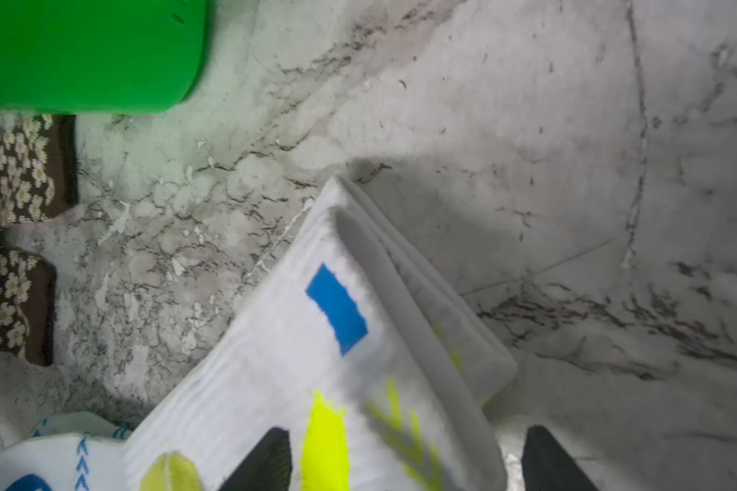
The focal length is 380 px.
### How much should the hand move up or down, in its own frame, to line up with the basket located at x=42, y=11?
9.4 cm up

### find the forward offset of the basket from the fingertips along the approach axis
7.9 cm

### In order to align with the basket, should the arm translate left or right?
left

